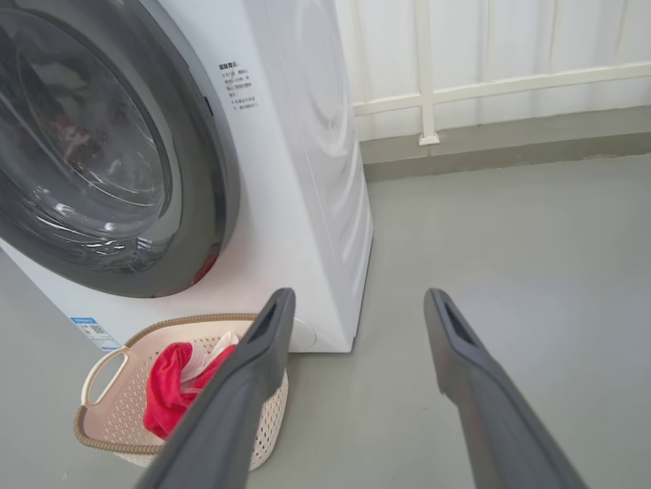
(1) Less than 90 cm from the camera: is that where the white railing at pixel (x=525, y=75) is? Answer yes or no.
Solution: No.
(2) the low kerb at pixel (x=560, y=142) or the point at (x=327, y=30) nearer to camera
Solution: The point at (x=327, y=30) is in front.
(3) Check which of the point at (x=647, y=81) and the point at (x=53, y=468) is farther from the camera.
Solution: Farther: the point at (x=647, y=81)
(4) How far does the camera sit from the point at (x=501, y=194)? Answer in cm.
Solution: Maybe 103.5 cm.
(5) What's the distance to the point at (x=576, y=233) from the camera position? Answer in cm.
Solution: The depth is 79.8 cm.
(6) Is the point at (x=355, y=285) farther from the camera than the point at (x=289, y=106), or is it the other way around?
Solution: The point at (x=355, y=285) sits farther back.
